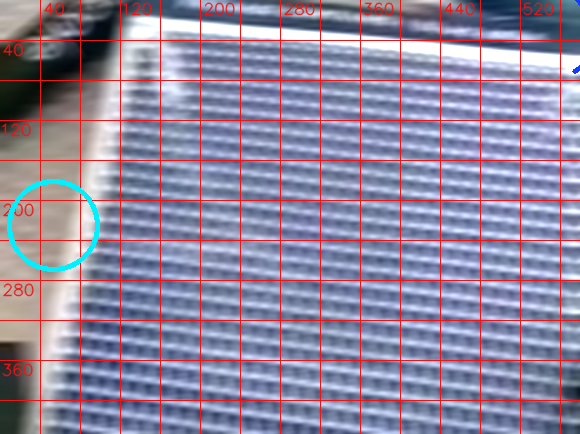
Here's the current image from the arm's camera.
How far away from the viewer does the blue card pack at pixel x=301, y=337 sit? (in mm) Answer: 115
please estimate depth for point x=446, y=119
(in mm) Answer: 127
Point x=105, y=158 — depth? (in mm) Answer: 122
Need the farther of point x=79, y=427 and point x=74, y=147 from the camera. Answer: point x=74, y=147
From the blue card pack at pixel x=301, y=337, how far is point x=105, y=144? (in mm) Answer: 37
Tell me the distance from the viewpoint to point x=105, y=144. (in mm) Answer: 123
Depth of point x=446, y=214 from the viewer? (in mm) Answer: 121
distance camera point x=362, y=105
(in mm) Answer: 127
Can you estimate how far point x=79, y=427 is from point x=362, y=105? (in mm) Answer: 57
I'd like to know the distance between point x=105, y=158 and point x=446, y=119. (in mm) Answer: 47
